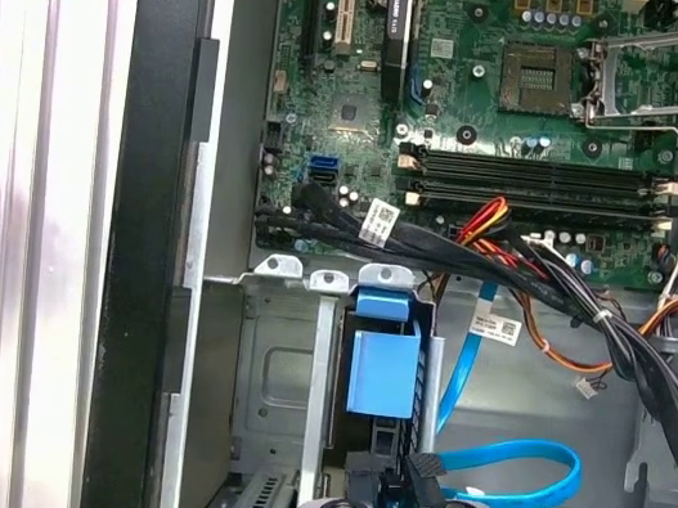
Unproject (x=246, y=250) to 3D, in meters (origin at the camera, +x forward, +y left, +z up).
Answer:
(0.302, 0.054, 0.002)

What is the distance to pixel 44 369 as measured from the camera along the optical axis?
12.89 inches

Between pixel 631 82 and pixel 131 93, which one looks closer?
pixel 131 93

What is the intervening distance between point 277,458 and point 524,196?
21.5 centimetres

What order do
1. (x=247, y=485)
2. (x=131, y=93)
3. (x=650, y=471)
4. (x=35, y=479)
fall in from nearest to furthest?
1. (x=131, y=93)
2. (x=650, y=471)
3. (x=247, y=485)
4. (x=35, y=479)

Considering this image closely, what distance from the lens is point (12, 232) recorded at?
33.5cm

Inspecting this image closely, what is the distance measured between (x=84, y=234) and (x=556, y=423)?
320 mm

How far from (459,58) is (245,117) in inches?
5.34

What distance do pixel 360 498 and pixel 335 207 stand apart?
0.469ft

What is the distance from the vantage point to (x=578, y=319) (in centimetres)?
24.0

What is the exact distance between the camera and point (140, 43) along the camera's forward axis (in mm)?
153

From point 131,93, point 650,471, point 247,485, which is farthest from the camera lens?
point 247,485

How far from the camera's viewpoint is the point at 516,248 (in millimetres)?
252

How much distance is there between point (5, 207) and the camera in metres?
0.336

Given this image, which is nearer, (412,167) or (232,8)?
(232,8)

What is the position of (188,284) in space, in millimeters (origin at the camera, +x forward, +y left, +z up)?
(154, 45, -9)

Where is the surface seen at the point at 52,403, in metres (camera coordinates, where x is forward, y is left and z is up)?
(0.326, 0.184, -0.096)

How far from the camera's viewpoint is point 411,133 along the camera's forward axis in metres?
0.305

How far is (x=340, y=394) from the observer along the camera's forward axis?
0.539 ft

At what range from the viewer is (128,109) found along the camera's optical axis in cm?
15.2

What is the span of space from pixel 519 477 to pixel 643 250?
0.510 feet

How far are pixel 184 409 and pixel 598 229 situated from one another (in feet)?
0.824
